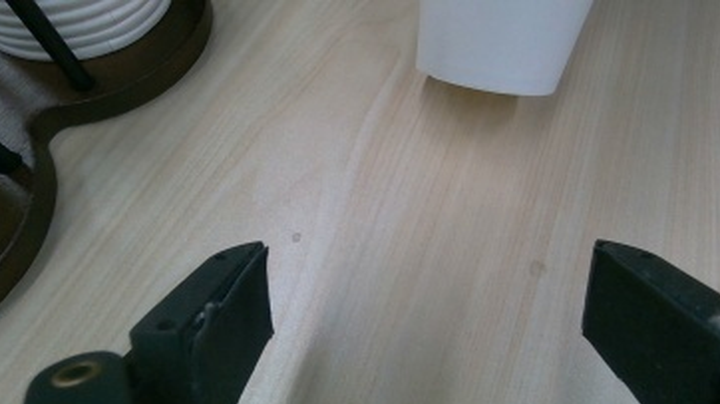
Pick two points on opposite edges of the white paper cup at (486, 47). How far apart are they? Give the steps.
Physical size ≈ 5.3 cm
Endpoints: (418, 47), (571, 47)
Apparent size = 571 - 418 = 153 px
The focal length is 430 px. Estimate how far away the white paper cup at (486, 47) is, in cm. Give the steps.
Distance from the camera = focal length · physical size / apparent size = 430 · 5.3 / 153 = 14.9 cm
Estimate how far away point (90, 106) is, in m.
0.156
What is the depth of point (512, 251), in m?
0.154
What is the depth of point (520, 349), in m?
0.140
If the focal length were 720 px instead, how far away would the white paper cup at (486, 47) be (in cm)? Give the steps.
Distance from the camera = focal length · physical size / apparent size = 720 · 5.3 / 153 = 24.9 cm
